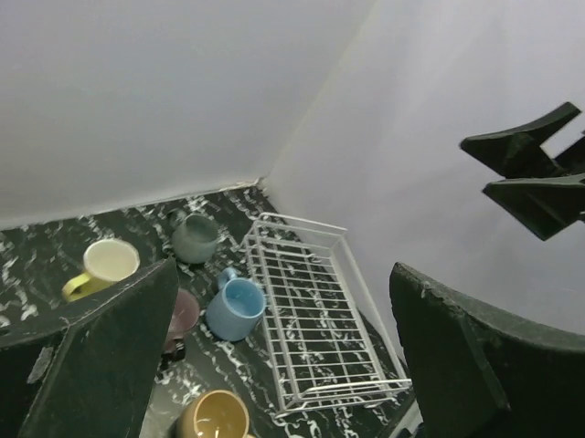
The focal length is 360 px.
| true width of the light blue mug at column 224, row 310 | 9.3 centimetres. |
| sensor-to-dish rack distance | 79.4 centimetres. |
| estimated 3D distance, the light blue mug at column 224, row 310 to the dish rack at column 324, row 358 | 27.3 centimetres. |
| more remote of the light blue mug at column 224, row 310 and the tan mug at column 218, row 414 | The light blue mug. |
